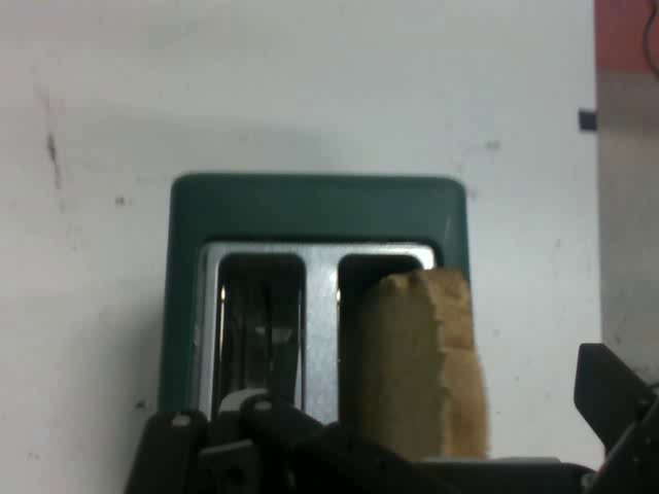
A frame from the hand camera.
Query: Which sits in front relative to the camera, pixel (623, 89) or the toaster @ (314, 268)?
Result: toaster @ (314, 268)
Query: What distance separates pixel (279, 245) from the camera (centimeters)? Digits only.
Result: 25.6
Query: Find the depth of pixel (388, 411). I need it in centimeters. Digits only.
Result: 24.1
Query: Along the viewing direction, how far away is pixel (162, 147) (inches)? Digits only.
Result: 17.4
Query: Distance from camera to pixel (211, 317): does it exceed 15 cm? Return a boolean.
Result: True
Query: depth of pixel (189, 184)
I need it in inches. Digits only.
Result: 10.3
